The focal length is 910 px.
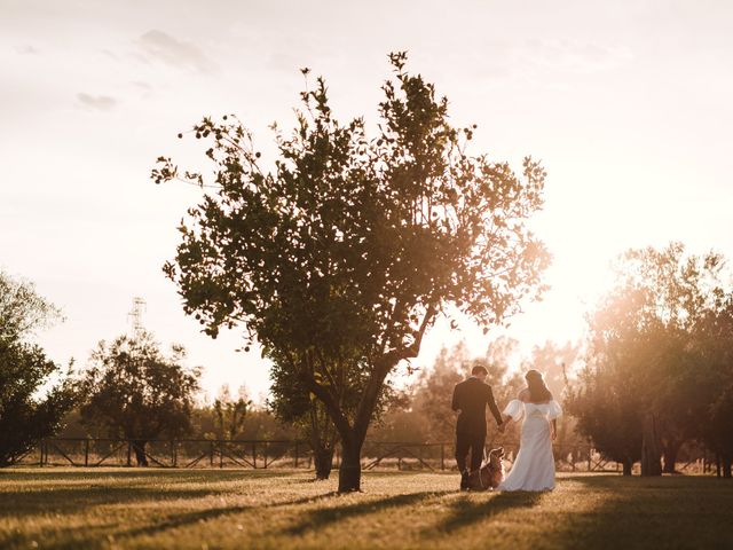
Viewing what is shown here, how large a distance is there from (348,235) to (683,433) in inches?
1313

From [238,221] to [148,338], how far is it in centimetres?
5122

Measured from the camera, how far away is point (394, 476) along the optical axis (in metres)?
38.9

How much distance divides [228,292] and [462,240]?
5.05 m

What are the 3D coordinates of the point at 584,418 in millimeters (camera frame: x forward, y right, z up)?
(49125, 11775, -7757)

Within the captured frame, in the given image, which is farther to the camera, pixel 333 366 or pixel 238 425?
pixel 238 425

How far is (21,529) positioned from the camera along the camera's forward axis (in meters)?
9.80

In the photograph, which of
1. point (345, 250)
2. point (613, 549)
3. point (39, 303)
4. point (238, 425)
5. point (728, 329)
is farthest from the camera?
point (238, 425)

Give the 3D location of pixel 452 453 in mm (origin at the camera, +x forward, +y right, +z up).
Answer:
(64188, 6097, -12558)

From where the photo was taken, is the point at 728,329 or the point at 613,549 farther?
the point at 728,329

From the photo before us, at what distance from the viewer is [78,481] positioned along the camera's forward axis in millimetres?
25500

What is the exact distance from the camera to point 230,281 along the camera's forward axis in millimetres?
18703

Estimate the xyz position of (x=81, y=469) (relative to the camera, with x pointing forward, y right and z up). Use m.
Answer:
(42.31, -13.23, -9.02)

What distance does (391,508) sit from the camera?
40.8 feet

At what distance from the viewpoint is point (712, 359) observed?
39531 millimetres

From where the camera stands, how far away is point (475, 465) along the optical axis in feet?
63.7

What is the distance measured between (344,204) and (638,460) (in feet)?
120

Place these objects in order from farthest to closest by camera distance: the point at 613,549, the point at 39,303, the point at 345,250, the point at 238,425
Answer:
the point at 238,425
the point at 39,303
the point at 345,250
the point at 613,549

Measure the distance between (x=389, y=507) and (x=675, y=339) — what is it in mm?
36747

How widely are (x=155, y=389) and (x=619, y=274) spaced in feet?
111

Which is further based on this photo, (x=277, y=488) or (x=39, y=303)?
(x=39, y=303)

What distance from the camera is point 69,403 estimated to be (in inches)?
1430

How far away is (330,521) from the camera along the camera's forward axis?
10.4 metres
